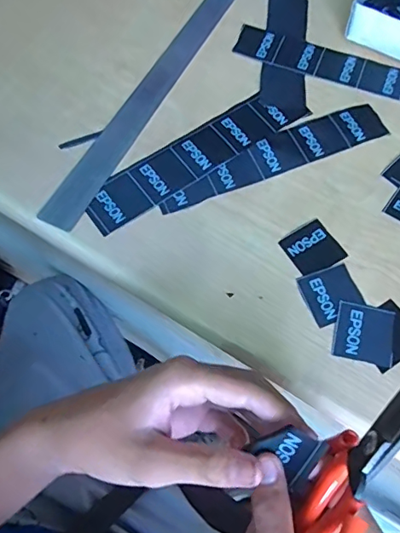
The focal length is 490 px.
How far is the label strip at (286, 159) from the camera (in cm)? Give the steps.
Endpoints: (159, 205), (382, 122)
Real size ≈ 19.6 cm
Size in the image = √((382 − 159)² + (205 − 122)²) = 238 px
Depth = focal length × real size ÷ size in the image = 490 × 19.6 ÷ 238 = 40.4 cm
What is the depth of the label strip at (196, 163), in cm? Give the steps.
Endpoints: (99, 231), (304, 107)
Real size ≈ 19.4 cm
Size in the image = √((304 − 99)² + (231 − 107)²) = 240 px
Depth = focal length × real size ÷ size in the image = 490 × 19.4 ÷ 240 = 39.6 cm
